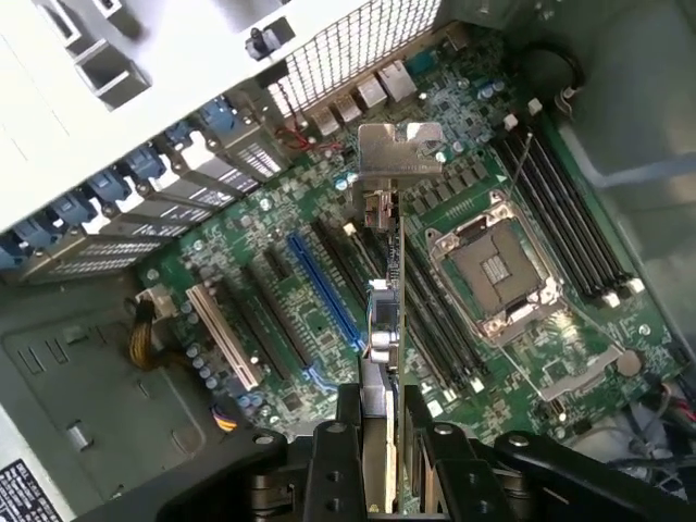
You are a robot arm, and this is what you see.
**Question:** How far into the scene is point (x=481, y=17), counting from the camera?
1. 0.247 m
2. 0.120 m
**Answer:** 1

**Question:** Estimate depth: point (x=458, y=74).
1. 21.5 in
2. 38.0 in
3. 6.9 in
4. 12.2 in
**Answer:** 4

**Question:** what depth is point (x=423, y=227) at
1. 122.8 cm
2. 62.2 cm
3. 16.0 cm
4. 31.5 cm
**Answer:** 4

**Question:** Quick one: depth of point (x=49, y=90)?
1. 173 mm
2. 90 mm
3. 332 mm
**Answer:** 3

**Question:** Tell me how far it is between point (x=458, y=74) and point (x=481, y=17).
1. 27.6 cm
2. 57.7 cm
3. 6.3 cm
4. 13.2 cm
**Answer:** 3

